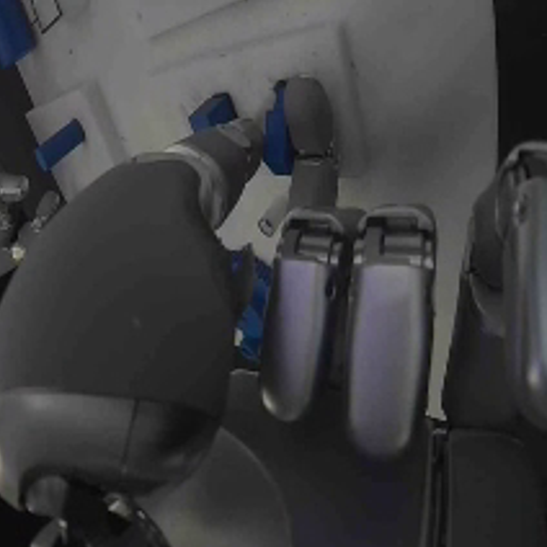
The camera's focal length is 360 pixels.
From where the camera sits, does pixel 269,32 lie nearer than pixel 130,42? yes
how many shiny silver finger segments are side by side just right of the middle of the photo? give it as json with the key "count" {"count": 2}
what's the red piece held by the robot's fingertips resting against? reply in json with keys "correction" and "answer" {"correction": "the piece at the fingertips is blue, not red", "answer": "a pale board"}
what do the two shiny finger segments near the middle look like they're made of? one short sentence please they look like they're made of smooth grey metal.
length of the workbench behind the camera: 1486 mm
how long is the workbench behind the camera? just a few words 1486 mm long
